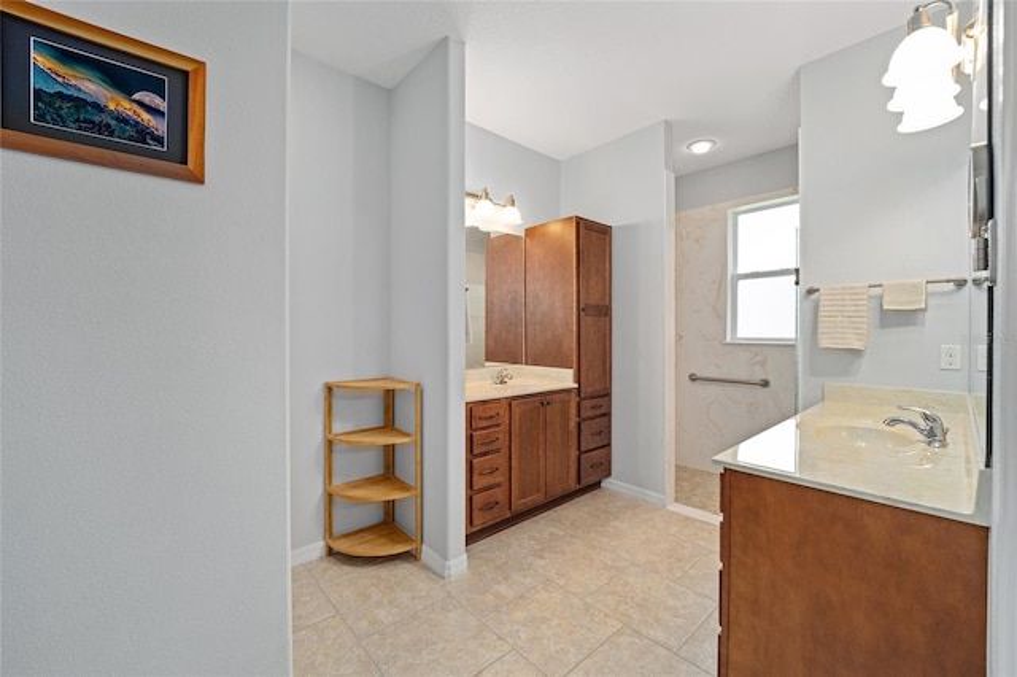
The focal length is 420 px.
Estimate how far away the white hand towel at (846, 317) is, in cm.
216.0
